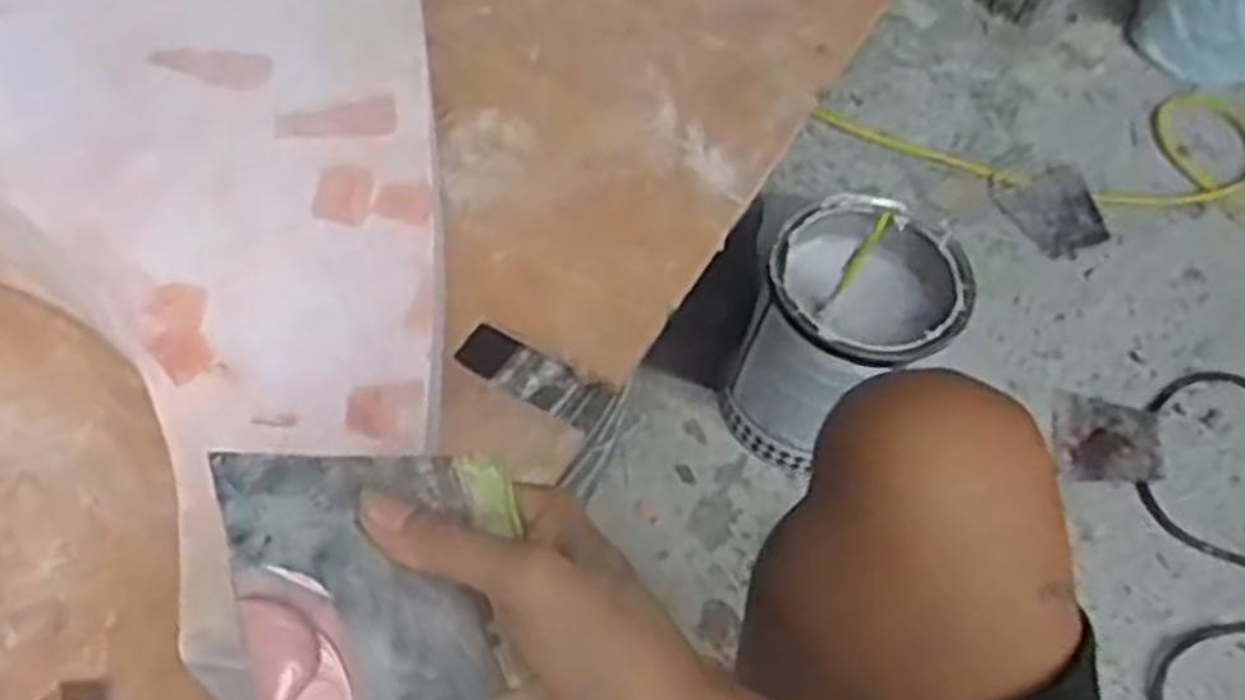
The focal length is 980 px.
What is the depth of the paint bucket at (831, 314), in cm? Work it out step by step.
Endpoints: (726, 425), (946, 233)
Real size ~ 25.6 cm
Size in the image = sqrt((946 - 726)**2 + (425 - 233)**2) = 292 px
Depth = focal length * real size / size in the image = 980 * 25.6 / 292 = 85.9 cm
